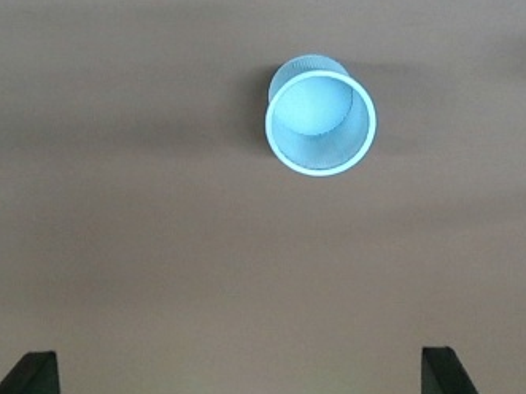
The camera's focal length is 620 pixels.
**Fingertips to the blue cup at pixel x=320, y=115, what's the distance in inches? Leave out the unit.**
17.3

